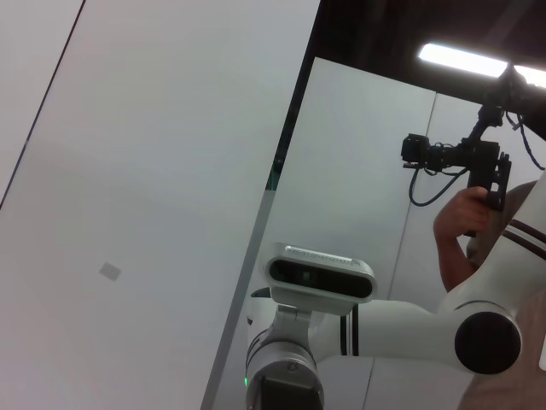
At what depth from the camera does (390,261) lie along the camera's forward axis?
4.330ft

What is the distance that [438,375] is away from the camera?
1.28m

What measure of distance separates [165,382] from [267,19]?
67.1 cm

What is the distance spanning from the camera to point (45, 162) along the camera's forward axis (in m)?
0.85

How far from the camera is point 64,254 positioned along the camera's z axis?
827 mm

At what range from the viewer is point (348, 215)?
1.34m

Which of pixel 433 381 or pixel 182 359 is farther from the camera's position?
pixel 433 381

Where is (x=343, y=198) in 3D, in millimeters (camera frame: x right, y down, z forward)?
(199, -23, 1356)

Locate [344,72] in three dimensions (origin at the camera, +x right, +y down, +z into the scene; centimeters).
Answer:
(21.8, -38.3, 147.8)

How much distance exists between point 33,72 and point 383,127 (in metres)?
0.91

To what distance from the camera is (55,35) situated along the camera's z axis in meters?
0.87

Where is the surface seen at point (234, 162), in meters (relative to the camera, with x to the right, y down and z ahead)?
(-0.058, -0.078, 0.909)

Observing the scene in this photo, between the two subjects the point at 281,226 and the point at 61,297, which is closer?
the point at 61,297

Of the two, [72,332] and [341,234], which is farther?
[341,234]

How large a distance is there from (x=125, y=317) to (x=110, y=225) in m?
0.15

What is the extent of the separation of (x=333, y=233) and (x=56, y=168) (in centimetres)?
71.2

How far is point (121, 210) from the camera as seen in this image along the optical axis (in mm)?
860

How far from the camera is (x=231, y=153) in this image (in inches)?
35.95

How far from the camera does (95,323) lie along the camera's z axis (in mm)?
811

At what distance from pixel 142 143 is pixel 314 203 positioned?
57.6 centimetres

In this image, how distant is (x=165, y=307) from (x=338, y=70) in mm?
922
